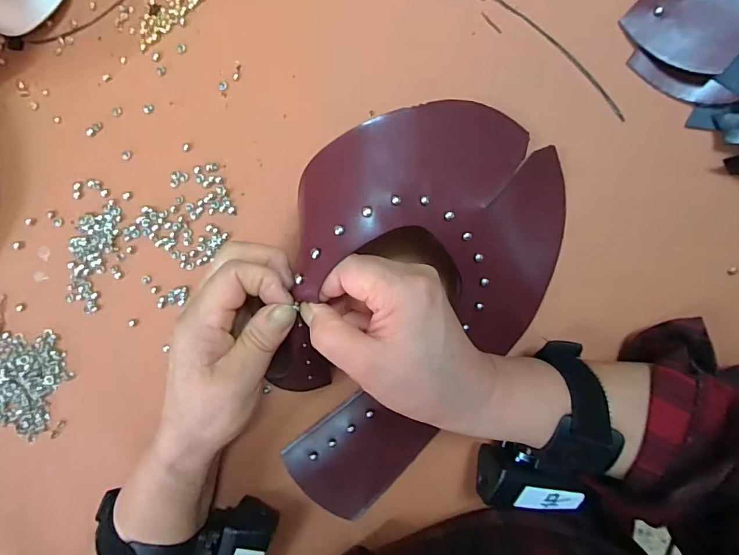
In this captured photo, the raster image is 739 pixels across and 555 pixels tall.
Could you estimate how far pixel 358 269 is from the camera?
0.220 m

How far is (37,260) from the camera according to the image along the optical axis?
1.018 feet

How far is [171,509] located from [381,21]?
325 millimetres

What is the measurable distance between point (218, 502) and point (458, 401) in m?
0.204

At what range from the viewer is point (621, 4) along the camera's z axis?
27.8 cm

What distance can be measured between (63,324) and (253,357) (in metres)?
0.172

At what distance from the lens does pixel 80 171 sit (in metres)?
0.304

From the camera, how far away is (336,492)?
11.95 inches

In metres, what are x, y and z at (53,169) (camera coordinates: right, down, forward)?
(-0.219, -0.074, 0.305)

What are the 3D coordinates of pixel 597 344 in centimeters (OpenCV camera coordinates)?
(16.2, 4.7, 31.4)

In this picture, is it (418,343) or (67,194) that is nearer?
(418,343)

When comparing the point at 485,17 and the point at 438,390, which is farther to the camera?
the point at 485,17

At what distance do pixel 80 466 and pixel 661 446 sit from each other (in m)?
0.375

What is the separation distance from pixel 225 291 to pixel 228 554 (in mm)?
171

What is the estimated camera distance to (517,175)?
26.3 cm

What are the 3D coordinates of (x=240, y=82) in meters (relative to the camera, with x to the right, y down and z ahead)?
(-0.087, -0.131, 0.296)

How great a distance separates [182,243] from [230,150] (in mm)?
72

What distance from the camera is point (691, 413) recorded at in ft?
0.763

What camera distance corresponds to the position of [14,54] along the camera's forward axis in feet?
0.980

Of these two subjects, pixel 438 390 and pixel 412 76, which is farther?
pixel 412 76

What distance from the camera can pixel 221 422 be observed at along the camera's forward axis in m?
0.235
